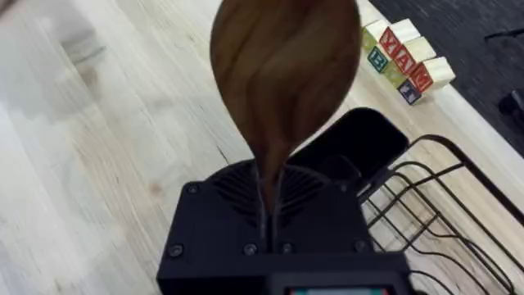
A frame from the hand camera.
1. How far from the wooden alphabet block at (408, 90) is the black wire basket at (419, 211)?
~15.3 centimeters
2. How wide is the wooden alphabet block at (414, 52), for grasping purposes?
Something like 2.9 centimeters.
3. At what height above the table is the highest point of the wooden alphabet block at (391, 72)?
Its top is 2.5 centimeters up.
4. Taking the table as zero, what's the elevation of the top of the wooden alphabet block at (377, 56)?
It reaches 2.7 centimeters.
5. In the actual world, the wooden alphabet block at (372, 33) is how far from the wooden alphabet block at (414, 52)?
Straight line: 6.5 centimeters.
